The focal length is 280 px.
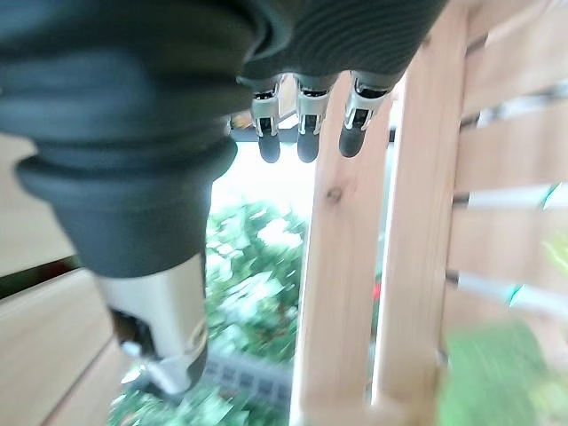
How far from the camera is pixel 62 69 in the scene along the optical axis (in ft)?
0.13

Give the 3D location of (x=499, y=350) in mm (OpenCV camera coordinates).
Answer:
(186, 100, 227)

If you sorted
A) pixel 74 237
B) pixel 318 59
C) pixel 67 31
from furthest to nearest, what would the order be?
pixel 318 59, pixel 74 237, pixel 67 31

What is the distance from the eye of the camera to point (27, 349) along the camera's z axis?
14.6 centimetres

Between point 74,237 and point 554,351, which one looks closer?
point 74,237

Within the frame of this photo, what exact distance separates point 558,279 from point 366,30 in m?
0.24

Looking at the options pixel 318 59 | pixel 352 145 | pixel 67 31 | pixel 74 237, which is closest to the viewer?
pixel 67 31

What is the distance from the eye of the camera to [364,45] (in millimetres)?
76

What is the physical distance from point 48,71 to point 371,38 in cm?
7.1

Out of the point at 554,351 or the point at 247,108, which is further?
the point at 554,351

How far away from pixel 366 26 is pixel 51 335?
0.687ft

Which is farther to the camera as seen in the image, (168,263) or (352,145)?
(352,145)

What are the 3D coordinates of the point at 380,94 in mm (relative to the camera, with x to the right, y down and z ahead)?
(47, -57, 121)

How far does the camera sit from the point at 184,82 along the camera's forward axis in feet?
0.15

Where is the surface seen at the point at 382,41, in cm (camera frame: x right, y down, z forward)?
(3.0, -4.9, 7.4)

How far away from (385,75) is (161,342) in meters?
0.11

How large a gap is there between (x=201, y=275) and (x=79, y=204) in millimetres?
33

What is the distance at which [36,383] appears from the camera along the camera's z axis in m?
0.15

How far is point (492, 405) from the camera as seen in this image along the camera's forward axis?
21.8 cm

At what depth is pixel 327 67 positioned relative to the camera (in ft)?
0.28

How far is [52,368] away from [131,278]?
0.16 metres

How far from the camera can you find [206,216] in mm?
68

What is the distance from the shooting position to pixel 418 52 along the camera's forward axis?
295 millimetres
